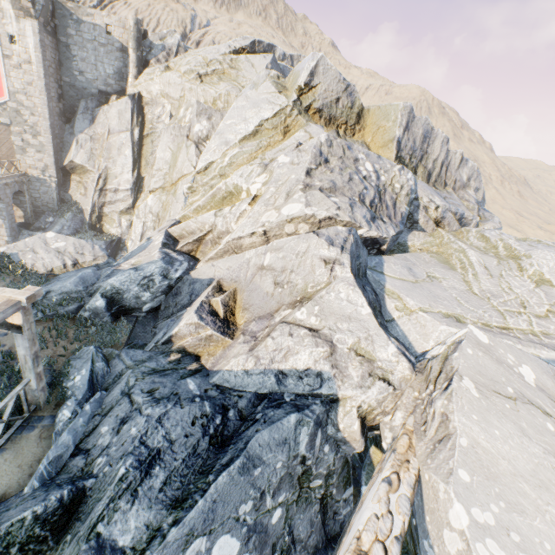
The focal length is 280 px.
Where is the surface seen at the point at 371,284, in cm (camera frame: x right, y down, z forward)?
(321, 25, 946)

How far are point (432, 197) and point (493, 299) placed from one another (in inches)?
356

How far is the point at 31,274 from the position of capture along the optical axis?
35.8 ft

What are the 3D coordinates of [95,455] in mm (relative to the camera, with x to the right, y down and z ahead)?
(-3276, 3213, 5004)

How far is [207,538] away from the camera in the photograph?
3.90 metres

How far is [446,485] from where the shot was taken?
3.51 m

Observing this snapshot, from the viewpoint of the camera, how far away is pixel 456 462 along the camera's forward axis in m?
3.61

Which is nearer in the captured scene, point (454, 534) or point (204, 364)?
point (454, 534)

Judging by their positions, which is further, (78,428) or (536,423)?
(78,428)

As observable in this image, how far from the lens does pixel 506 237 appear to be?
1233 centimetres

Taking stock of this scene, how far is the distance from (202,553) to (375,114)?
22.8m

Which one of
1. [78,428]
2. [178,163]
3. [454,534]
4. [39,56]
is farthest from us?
[39,56]

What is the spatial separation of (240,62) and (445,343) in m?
29.3

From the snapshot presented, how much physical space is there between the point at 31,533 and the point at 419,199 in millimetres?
18300

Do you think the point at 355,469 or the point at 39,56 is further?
the point at 39,56

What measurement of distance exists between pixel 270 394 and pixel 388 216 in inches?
418

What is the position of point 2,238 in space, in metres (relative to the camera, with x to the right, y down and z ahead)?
(-24.51, -3.51, 24.70)

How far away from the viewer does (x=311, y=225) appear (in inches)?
384

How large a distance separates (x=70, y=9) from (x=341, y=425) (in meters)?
37.1

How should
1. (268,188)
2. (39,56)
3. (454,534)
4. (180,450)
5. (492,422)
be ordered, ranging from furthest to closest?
1. (39,56)
2. (268,188)
3. (180,450)
4. (492,422)
5. (454,534)

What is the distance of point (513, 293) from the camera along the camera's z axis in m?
8.91

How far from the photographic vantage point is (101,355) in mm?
8000

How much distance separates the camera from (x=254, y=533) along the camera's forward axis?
436 cm
